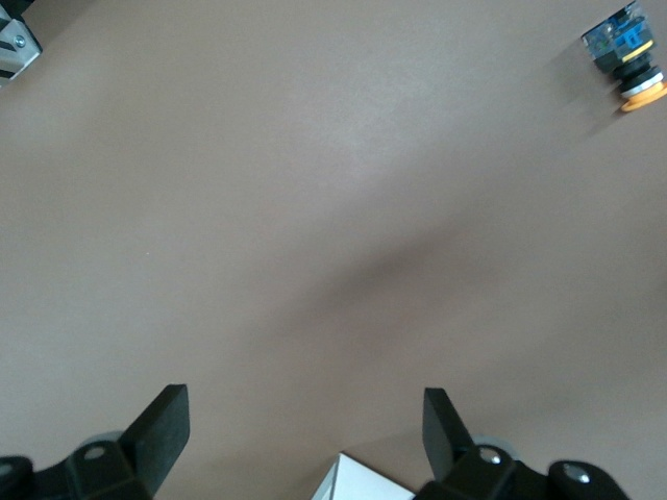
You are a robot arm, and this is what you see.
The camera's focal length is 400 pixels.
Input: Guess how far the surface at (242, 301) is from the lens.
A. 464mm
B. 798mm
Output: A
Input: What's the depth of the surface at (613, 143) in this frame?
A. 808mm
B. 376mm
Output: B
Input: Say which is nearer to the lens: the surface at (152, 202) or the surface at (380, 84).
A. the surface at (152, 202)
B. the surface at (380, 84)
Output: B
Input: How far into the scene is the surface at (651, 191), counting from the camera?
A. 193mm
B. 382mm
Output: B
Input: How far away does the surface at (24, 173) sit from the point where this was shot?
A. 879mm
B. 460mm
Output: B
Input: the surface at (620, 119) further than 230mm from cam
A. No
B. Yes
Output: B
